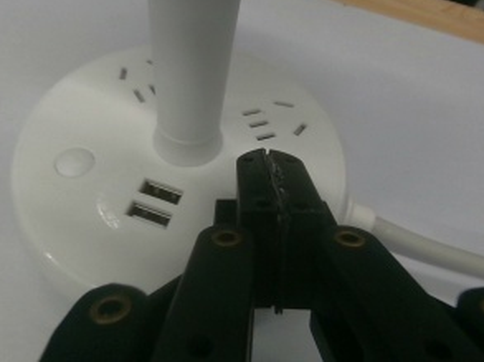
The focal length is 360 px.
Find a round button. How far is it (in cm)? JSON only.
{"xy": [75, 162], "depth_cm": 11.7}
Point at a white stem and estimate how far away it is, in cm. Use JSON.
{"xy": [190, 57], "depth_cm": 9.0}
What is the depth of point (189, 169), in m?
0.12
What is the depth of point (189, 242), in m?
0.10
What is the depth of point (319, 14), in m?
0.25
